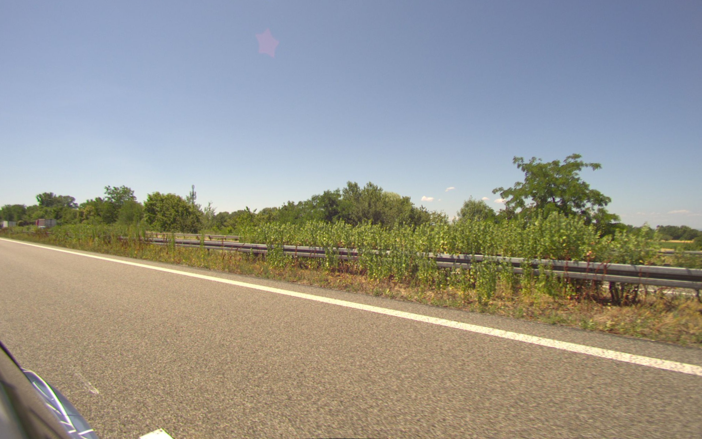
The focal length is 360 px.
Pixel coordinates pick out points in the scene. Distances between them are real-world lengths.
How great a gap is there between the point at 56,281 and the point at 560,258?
12057 mm

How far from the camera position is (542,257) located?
685 cm

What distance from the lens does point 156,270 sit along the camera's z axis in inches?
463

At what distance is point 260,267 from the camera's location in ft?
38.6

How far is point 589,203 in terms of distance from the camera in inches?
1032

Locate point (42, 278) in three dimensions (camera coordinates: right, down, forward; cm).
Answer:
(-854, 164, 1029)

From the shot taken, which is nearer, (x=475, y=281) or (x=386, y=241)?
(x=475, y=281)

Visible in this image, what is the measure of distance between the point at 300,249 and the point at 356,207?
33.1 meters

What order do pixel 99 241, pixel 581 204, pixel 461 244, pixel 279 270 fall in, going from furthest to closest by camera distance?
pixel 581 204
pixel 99 241
pixel 279 270
pixel 461 244

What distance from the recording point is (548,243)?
22.0ft

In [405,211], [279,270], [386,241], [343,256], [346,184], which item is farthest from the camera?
[346,184]

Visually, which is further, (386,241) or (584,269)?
(386,241)

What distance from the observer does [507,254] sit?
7.63 meters

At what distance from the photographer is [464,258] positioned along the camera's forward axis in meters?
7.71

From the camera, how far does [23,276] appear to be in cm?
1082

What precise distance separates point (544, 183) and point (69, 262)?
96.2 feet

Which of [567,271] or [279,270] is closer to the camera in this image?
[567,271]

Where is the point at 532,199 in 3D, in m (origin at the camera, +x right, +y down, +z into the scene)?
(14.88, -1.46, 28.96)

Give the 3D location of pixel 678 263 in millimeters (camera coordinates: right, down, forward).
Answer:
(5111, 669, 5600)

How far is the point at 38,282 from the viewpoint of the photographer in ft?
31.4

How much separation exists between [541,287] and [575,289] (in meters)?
0.51

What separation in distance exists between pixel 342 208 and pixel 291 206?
9.28 meters

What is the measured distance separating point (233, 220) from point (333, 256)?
187 feet
